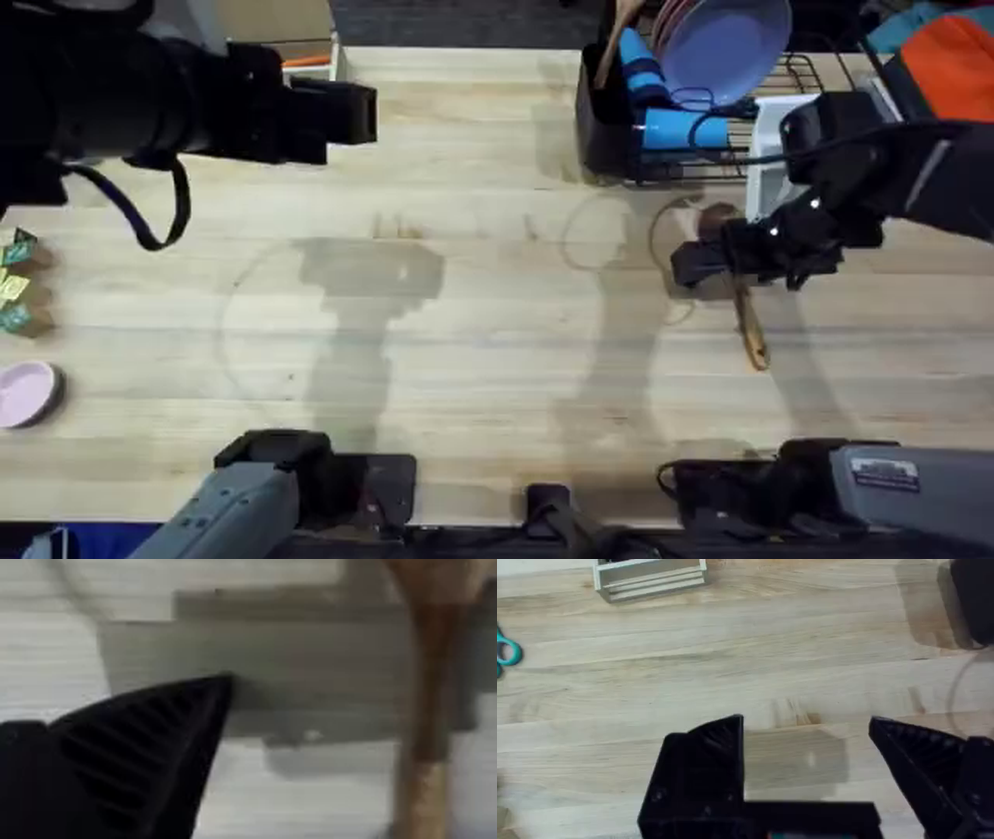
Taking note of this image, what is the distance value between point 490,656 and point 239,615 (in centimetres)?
7.8

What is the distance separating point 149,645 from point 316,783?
2.87 inches

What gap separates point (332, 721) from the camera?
0.219m

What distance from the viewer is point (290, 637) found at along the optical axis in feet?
0.673

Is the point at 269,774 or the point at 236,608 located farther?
the point at 269,774

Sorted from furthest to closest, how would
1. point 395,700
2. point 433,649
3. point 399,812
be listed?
point 399,812, point 395,700, point 433,649

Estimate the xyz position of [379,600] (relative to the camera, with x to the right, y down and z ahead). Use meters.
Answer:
(0.038, -0.029, 0.195)

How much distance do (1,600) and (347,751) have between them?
114 mm

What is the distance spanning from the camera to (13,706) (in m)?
0.228

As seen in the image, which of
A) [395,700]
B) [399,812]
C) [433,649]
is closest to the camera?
[433,649]

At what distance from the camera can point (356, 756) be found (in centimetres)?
22.6

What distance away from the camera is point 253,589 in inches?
7.79

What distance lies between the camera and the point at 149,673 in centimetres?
21.6

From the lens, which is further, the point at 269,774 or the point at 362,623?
the point at 269,774

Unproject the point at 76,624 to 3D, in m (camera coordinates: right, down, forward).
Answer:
(-0.049, -0.022, 0.210)

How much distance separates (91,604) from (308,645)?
64 mm

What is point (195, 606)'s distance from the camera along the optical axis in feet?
0.665

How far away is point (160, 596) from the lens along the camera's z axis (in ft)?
0.664

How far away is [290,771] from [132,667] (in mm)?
62

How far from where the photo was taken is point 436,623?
188 mm

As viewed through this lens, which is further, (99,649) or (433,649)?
(99,649)

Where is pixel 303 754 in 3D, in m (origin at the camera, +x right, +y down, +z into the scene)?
(0.018, 0.018, 0.228)

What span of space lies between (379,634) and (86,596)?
0.086m
